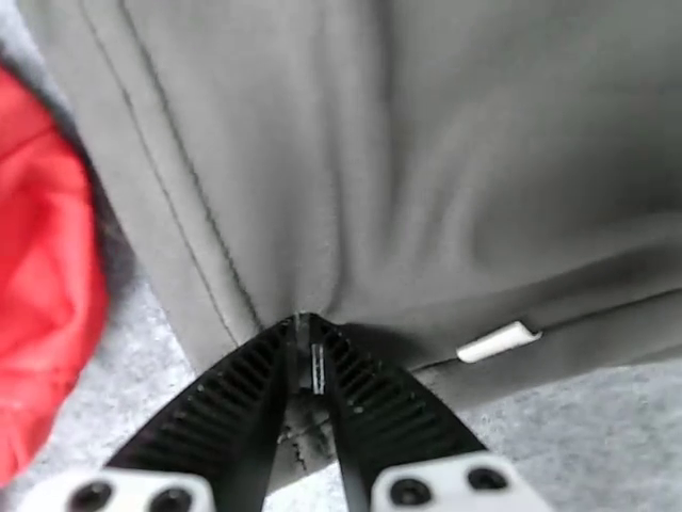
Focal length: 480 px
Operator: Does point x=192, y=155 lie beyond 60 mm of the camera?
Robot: yes
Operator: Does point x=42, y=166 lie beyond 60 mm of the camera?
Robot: yes
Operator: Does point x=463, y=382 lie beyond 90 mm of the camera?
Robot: yes
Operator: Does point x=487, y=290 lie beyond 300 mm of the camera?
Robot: no
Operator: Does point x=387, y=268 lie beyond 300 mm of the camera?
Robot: no
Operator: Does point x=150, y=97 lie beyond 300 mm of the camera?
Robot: no
